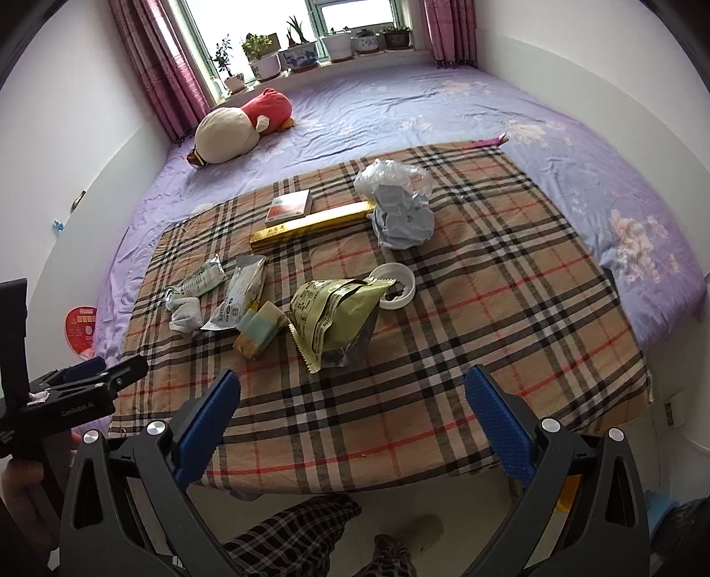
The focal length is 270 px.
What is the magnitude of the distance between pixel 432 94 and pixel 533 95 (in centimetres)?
57.0

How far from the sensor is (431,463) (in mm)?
150

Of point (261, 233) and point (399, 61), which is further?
point (399, 61)

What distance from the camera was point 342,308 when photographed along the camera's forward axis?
175 millimetres

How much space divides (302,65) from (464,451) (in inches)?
75.11

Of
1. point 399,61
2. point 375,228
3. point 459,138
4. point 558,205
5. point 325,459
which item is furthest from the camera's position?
point 399,61

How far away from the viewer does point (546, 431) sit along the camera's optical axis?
0.198ft

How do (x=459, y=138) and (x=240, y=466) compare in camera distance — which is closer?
(x=240, y=466)

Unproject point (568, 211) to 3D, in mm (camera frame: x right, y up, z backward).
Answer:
(578, 219, -546)

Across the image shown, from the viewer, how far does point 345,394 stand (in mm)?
190

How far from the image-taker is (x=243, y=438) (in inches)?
7.21

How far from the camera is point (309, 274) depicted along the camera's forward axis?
259mm

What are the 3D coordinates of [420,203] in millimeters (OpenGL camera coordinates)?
(62, 83, -242)

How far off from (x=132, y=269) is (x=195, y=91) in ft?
4.131

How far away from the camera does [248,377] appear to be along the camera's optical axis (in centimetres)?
21.2

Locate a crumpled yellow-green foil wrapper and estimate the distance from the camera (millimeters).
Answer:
(333, 319), 177 millimeters

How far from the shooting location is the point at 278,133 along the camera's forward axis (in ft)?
3.544

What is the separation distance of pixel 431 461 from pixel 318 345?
0.364 feet
